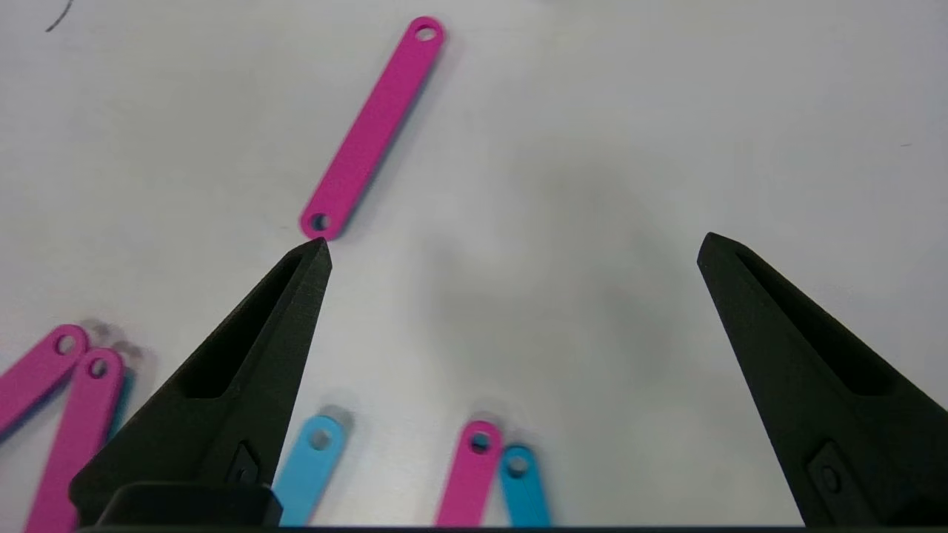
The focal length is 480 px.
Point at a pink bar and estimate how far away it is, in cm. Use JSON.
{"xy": [350, 171], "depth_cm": 23.6}
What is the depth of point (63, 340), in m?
0.226
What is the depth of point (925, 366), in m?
0.233
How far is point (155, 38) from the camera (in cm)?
26.7
